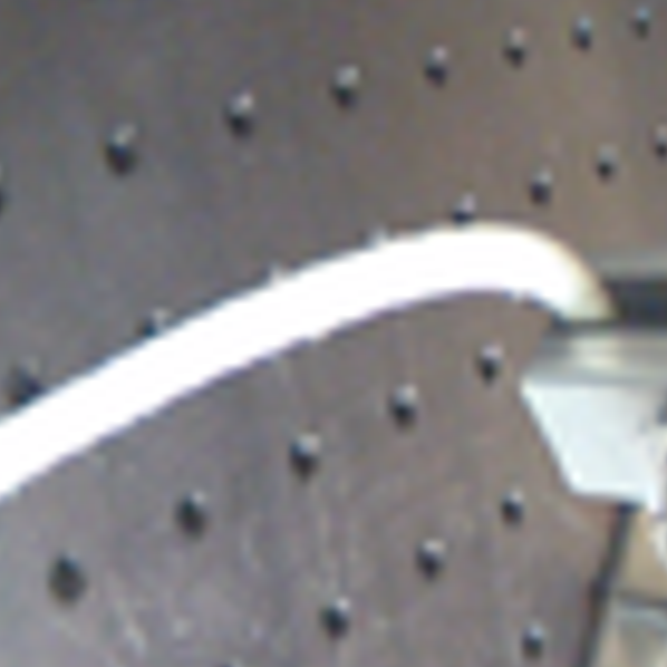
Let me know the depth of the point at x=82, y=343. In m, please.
0.164

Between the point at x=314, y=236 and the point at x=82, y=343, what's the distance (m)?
0.049

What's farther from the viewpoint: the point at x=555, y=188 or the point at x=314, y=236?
point at x=555, y=188

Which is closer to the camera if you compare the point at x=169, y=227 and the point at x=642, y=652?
point at x=169, y=227

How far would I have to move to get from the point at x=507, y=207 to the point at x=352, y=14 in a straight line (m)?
0.049

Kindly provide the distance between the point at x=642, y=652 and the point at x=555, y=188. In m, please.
0.089

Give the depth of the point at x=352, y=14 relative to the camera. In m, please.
0.198

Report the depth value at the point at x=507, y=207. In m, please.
0.220

